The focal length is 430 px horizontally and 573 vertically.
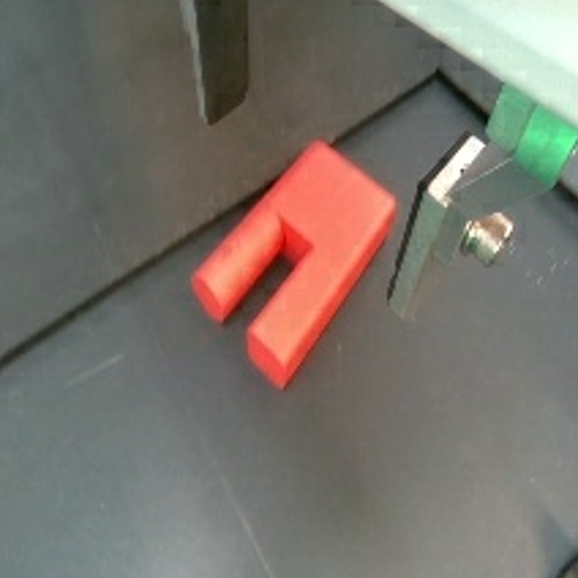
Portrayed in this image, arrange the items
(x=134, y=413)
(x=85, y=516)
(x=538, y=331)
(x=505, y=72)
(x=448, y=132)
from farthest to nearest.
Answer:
(x=448, y=132), (x=538, y=331), (x=134, y=413), (x=85, y=516), (x=505, y=72)

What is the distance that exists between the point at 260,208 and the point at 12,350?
0.136m

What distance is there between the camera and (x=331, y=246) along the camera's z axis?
0.734 feet

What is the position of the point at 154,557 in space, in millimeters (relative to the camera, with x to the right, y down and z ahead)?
(-57, 85, 181)

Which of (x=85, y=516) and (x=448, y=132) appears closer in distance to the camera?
(x=85, y=516)

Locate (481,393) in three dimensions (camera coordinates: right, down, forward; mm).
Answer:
(98, 40, 221)

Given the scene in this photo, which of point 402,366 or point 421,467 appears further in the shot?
point 402,366

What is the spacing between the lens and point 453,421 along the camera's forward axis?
0.214 metres

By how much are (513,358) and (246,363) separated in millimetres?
142

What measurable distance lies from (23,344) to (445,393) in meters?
0.214

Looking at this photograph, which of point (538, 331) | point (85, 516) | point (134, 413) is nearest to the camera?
point (85, 516)

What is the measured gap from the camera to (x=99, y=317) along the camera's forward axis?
0.742 feet

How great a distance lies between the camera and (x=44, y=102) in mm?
199

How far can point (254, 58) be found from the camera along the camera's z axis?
246 millimetres

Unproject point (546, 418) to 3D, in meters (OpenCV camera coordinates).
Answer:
(0.129, 0.049, 0.217)

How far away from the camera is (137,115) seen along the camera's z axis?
0.220m

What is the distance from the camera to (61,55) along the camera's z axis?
7.86 inches

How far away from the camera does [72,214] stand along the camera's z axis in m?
0.212

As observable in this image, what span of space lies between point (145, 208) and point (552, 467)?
0.740 ft

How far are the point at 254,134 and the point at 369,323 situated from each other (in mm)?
106

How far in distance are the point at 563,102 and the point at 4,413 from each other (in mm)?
235

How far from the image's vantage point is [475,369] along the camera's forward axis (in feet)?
0.742

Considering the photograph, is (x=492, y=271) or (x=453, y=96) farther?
(x=453, y=96)
